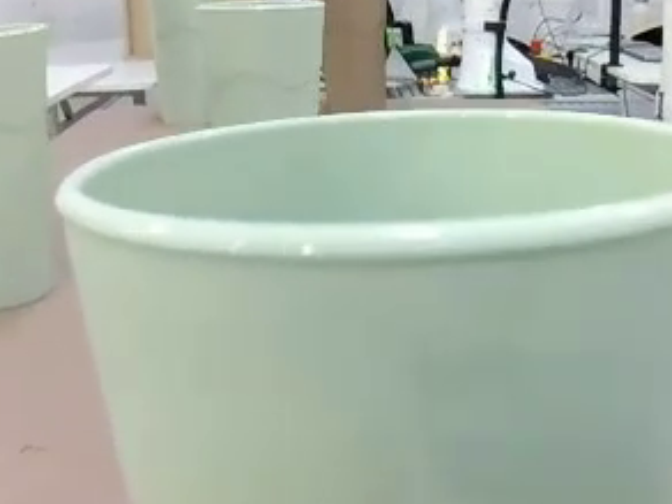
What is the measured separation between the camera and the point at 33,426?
34.8cm

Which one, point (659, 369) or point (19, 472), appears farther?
point (19, 472)

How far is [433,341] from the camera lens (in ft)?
0.206

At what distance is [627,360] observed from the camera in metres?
0.067

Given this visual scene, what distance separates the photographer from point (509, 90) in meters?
2.093

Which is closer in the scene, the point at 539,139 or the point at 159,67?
the point at 539,139

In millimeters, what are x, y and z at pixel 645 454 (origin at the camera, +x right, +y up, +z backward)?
(29, -19, -72)

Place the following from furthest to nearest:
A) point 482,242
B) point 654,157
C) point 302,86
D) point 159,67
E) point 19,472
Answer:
1. point 159,67
2. point 302,86
3. point 19,472
4. point 654,157
5. point 482,242

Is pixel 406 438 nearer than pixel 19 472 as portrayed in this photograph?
Yes

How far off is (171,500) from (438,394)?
0.031 metres

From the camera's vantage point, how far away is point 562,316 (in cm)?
6.3

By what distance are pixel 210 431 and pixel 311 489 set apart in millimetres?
10

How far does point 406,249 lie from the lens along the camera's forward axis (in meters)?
0.060

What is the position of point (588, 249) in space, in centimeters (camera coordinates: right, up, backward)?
(1.9, 0.0, -6.2)

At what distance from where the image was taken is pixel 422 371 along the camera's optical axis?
0.064 metres

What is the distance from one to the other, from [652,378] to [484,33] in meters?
2.180

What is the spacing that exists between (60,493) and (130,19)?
2318 mm

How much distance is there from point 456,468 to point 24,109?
1.416 ft

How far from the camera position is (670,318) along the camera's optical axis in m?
0.068

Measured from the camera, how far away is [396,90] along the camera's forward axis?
6.640 ft

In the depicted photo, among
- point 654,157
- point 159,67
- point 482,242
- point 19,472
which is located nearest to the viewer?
point 482,242

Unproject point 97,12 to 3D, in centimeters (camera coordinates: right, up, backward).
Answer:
(-111.0, 111.1, -367.3)
